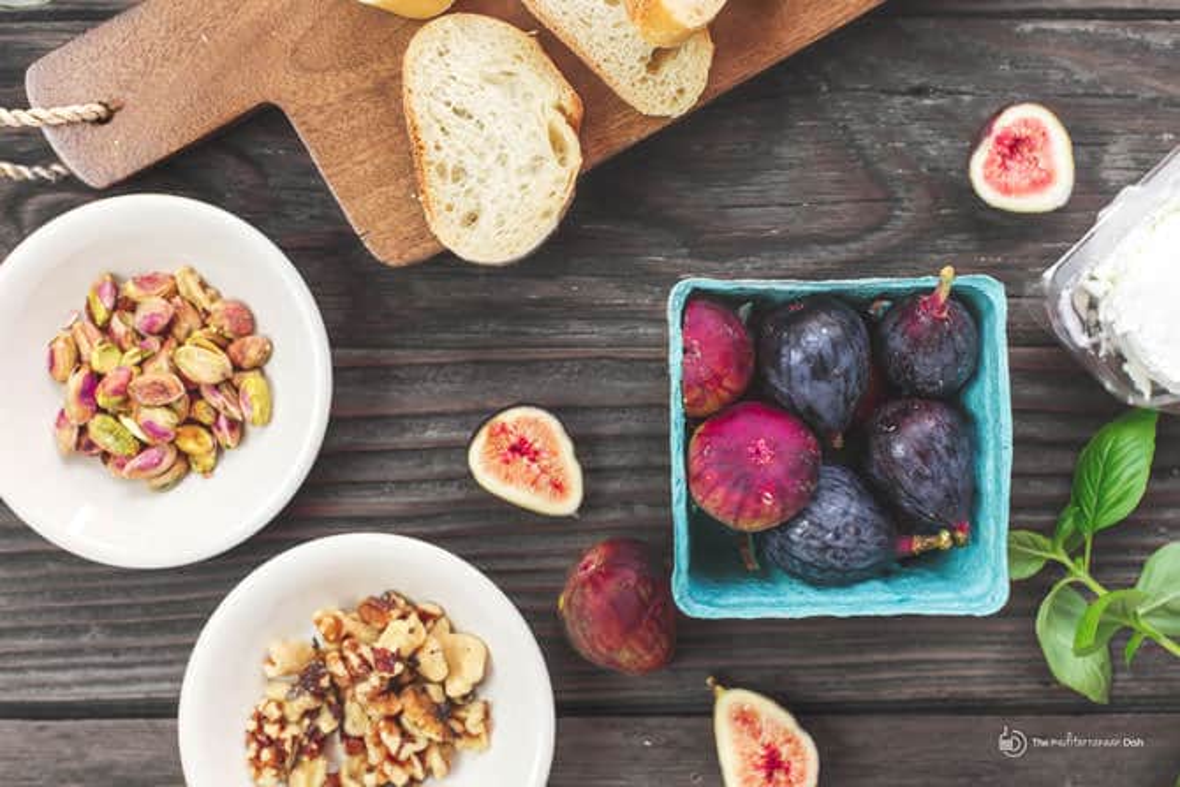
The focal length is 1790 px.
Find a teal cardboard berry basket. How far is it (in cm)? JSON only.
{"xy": [904, 587], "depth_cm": 61.8}
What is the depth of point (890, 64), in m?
0.698
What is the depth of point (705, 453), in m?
0.608
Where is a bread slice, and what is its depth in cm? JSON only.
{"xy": [490, 136], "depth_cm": 67.8}
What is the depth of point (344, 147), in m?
0.684
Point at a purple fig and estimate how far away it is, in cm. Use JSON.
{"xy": [929, 342], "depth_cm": 60.2}
